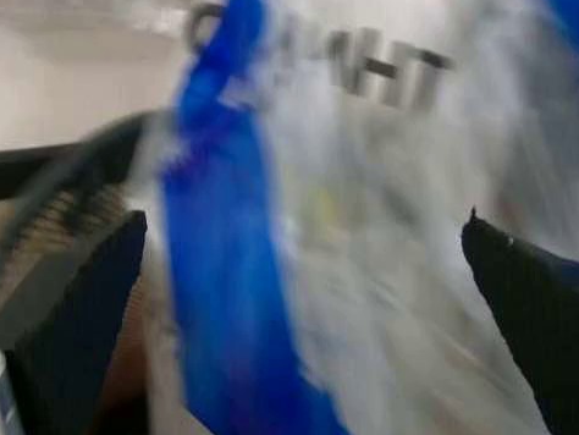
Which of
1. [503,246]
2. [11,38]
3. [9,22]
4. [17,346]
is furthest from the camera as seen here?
[11,38]

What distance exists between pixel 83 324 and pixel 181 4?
0.852 ft

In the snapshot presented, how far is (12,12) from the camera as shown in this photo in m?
0.257

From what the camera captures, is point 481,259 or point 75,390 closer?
point 75,390

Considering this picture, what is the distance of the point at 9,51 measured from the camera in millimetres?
321

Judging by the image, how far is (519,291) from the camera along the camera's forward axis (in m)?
0.100

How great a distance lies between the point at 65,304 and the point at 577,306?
10.5 centimetres

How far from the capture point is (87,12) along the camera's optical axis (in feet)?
0.922

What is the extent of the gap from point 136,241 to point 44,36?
0.968 ft

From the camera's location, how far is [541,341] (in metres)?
0.093

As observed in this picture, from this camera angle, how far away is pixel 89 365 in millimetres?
88

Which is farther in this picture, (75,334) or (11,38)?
(11,38)

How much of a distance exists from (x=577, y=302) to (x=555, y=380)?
0.050ft

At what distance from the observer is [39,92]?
1.164 feet

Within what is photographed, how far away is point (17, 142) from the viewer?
37.6 centimetres

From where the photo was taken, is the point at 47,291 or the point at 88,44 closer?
the point at 47,291

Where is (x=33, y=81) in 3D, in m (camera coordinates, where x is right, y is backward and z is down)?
(-0.233, -0.346, -0.093)

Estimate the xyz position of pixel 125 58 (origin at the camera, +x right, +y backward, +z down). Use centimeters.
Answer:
(-15.9, -37.5, -11.6)

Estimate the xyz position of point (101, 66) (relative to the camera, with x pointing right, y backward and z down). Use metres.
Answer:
(-0.179, -0.367, -0.108)

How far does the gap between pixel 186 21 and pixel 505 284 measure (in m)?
0.277

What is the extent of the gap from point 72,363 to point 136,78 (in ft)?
1.160

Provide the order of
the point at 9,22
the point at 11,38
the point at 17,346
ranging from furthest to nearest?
the point at 11,38 > the point at 9,22 > the point at 17,346

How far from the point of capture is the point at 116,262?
10.1 centimetres
